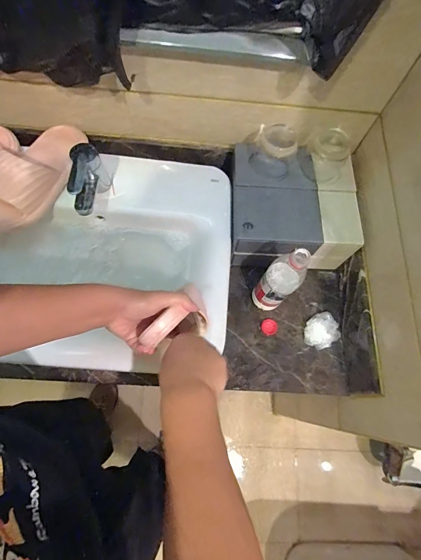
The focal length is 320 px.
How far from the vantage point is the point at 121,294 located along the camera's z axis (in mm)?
427

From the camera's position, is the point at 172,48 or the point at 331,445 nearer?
the point at 172,48

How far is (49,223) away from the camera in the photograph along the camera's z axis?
66.3 cm

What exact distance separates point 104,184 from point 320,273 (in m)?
0.505

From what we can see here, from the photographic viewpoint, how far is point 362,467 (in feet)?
3.982

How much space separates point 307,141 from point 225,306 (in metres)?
0.403

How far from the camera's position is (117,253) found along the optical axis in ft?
2.235

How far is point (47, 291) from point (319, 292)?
55.5cm

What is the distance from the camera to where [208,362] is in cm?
40.1

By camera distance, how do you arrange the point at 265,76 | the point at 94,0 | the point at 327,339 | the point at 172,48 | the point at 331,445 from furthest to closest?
the point at 331,445 → the point at 327,339 → the point at 265,76 → the point at 172,48 → the point at 94,0

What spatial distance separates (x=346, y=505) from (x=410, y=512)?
24.9 cm

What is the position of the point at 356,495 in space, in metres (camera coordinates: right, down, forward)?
(0.540, 0.799, 1.189)

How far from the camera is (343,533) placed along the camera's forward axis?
1141 mm

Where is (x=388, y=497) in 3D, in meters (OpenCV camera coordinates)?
(0.648, 0.794, 1.172)

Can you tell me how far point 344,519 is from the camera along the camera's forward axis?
1162 millimetres

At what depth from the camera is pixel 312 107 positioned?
0.617 metres

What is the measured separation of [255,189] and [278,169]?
0.067m

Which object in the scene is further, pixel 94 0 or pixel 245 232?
pixel 245 232

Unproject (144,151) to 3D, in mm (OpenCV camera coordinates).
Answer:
(-150, -291, 725)

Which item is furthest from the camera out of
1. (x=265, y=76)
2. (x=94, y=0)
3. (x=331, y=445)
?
(x=331, y=445)

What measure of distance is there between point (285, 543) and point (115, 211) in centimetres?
125.6

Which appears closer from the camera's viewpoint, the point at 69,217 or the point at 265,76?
the point at 265,76

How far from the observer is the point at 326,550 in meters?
1.072
